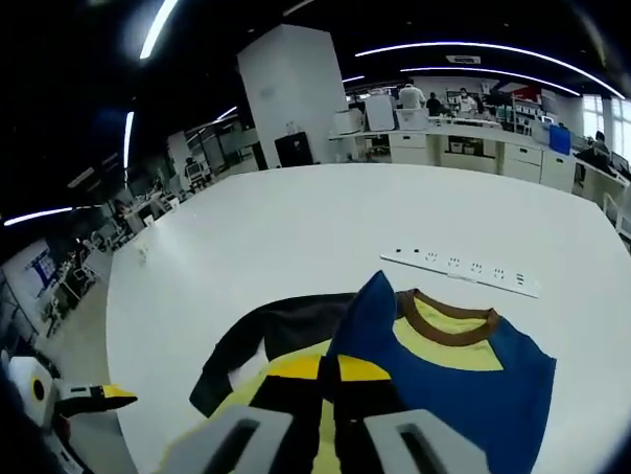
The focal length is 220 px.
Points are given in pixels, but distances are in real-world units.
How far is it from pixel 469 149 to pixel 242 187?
14.209 feet

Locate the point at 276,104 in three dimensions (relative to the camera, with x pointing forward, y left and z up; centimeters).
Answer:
(247.4, 52.2, 174.0)

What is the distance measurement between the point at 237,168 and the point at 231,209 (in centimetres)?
502.4

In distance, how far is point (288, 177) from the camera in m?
1.081

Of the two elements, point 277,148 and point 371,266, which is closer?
point 371,266

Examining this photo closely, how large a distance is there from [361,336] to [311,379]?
61mm

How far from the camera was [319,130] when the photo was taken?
8.526 ft

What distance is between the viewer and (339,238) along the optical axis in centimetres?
47.3

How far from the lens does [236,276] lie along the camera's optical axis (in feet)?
1.446

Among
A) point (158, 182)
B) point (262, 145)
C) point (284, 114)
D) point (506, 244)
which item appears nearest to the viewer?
point (506, 244)

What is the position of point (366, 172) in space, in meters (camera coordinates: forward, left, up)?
(0.858, -0.204, 0.267)

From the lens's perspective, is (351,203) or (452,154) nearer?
(351,203)

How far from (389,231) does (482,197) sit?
1.085 ft

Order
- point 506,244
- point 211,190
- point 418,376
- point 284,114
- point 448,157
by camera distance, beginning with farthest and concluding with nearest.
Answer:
point 448,157, point 284,114, point 211,190, point 506,244, point 418,376

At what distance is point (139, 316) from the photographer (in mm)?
394

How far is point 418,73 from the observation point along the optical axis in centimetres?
421.1

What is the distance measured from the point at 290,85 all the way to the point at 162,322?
2793 mm

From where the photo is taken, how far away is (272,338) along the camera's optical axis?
0.275 meters

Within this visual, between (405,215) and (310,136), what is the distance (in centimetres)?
238.6

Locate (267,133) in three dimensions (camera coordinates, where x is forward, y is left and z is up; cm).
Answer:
(280.1, 67.1, 145.6)

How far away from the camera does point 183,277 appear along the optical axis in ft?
1.629

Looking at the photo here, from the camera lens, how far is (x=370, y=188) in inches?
26.92

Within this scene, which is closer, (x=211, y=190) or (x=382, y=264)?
(x=382, y=264)
